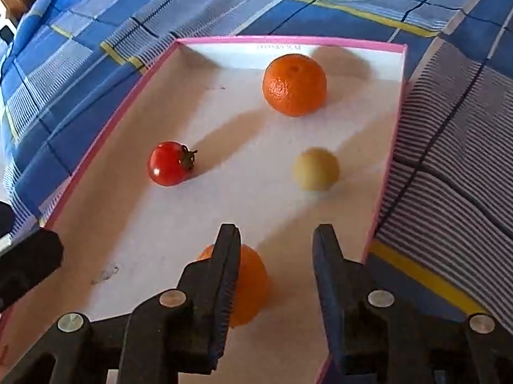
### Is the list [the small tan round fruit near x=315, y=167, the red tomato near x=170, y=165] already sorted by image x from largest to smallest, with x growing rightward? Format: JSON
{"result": "yes"}

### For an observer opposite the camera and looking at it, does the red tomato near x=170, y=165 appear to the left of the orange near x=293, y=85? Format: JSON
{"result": "no"}

